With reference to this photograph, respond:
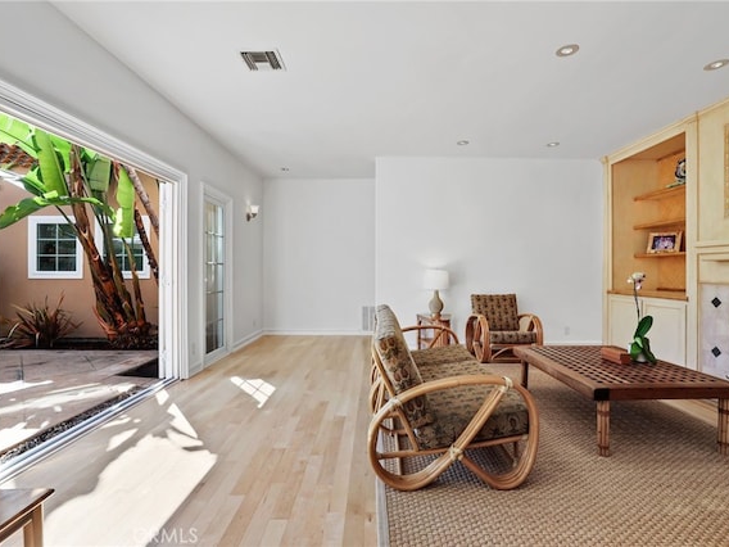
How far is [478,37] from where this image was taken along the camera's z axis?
2578 millimetres

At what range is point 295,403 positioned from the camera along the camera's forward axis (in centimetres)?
328

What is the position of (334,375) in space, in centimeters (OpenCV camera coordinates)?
(-32, 110, 415)

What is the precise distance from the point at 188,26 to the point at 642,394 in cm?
364

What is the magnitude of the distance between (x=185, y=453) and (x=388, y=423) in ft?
4.33

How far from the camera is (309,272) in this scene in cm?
678

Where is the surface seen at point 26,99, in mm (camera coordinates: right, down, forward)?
(-1860, -957, 2179)

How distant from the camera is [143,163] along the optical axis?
3.33 metres

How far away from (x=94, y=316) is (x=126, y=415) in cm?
415

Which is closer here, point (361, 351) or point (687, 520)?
point (687, 520)

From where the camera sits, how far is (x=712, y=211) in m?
3.60

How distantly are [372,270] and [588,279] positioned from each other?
3325 mm

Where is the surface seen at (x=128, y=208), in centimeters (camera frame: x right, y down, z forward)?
(-276, -76, 461)

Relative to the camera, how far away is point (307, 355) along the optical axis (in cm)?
514

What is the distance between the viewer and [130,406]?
3206 millimetres

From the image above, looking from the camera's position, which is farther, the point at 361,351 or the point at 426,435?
the point at 361,351

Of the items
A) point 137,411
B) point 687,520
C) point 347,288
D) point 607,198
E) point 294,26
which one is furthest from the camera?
point 347,288

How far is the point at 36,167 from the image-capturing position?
14.1 feet

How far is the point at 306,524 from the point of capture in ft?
5.73

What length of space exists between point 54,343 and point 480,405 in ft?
20.9

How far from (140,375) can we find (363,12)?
402cm

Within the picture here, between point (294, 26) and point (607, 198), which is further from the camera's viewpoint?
point (607, 198)

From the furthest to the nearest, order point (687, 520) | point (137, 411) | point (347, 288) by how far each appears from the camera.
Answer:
point (347, 288)
point (137, 411)
point (687, 520)
